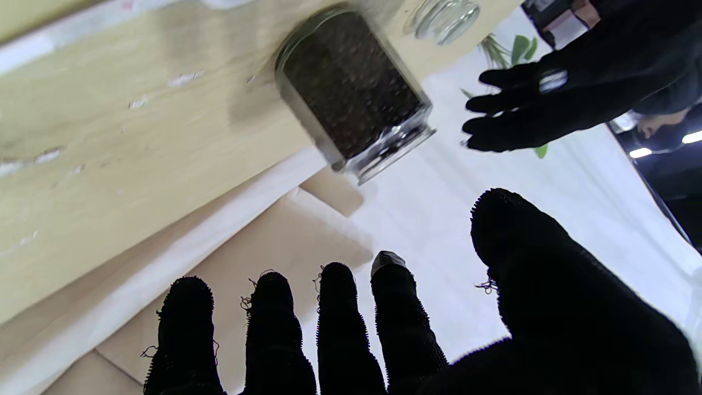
Which is the closer of the two, point (268, 165) or point (594, 219)?
Options: point (268, 165) | point (594, 219)
point (268, 165)
Not the pixel distance, the real one: how far is point (71, 248) from point (664, 179)?
Options: 2.670 metres | 9.225 metres | 4.963 metres
4.963 metres
Depth to point (664, 179), please.
Options: 3.341 metres | 6.063 metres
3.341 metres
what depth is point (425, 184) at
Options: 1.307 metres | 0.391 metres | 0.715 metres | 0.214 metres
0.715 metres
Between point (71, 248) and point (689, 216), how much farther out is the latter?
Options: 5.134 metres | 2.690 metres | 1.409 metres | 0.739 metres
2.690 metres
From the camera, how far is point (488, 304)?
Options: 2.822 metres | 1.067 metres | 1.735 metres | 0.656 metres
0.656 metres
